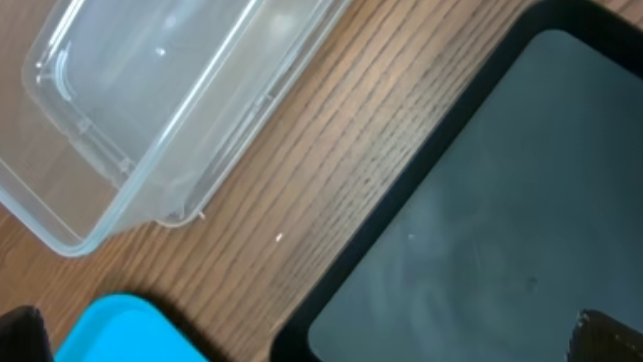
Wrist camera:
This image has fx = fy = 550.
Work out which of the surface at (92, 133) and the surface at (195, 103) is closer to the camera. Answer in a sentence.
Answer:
Out of the surface at (92, 133) and the surface at (195, 103), closest to the camera is the surface at (195, 103).
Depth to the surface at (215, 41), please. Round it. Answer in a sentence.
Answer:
The camera is separated from the surface at (215, 41) by 0.36 m.
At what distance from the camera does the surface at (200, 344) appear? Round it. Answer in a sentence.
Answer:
Along the camera's viewing axis, the surface at (200, 344) is 0.39 m out.
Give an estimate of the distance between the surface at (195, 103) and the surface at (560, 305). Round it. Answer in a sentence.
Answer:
The segment joining the surface at (195, 103) and the surface at (560, 305) has a length of 0.23 m.
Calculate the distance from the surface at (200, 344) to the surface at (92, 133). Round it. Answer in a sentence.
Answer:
The vector from the surface at (200, 344) to the surface at (92, 133) has a length of 0.17 m.
